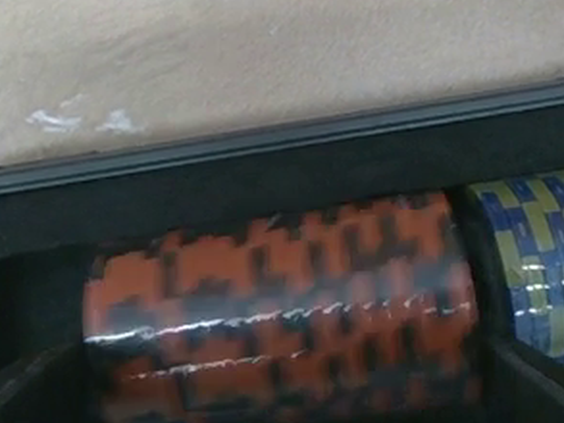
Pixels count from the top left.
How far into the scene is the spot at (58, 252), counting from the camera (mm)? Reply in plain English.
Seen from the camera, the spot at (58, 252) lies at a depth of 178 millimetres.
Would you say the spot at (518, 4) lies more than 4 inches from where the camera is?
yep
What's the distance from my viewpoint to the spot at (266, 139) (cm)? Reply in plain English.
The range from the camera to the spot at (266, 139) is 16.0 centimetres.
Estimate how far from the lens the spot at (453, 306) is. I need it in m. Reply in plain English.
The z-distance from the camera to the spot at (453, 306) is 0.147 metres.
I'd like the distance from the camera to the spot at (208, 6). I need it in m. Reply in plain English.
From the lens, the spot at (208, 6) is about 0.209 metres away.
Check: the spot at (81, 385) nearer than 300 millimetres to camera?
yep
